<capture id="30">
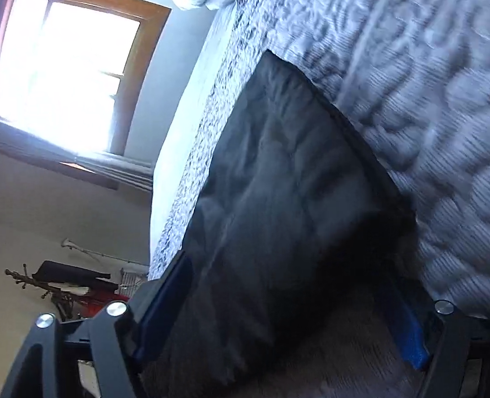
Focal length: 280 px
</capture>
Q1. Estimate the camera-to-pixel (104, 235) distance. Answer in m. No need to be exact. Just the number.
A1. 3.0

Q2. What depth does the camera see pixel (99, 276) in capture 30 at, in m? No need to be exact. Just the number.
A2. 2.3

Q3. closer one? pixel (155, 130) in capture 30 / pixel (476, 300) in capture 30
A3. pixel (476, 300) in capture 30

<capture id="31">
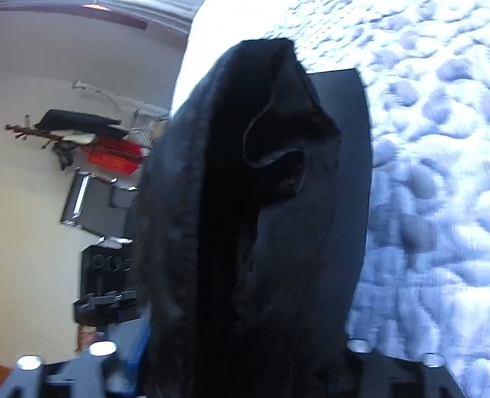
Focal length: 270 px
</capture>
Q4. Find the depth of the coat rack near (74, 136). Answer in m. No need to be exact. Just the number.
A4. 1.9

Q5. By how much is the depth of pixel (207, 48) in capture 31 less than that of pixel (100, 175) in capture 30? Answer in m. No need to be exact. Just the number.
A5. 1.7

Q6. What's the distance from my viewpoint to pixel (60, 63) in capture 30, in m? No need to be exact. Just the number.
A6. 1.9

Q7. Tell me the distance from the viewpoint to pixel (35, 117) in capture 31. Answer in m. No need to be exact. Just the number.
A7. 2.1

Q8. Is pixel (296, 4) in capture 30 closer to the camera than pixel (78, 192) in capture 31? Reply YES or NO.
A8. YES

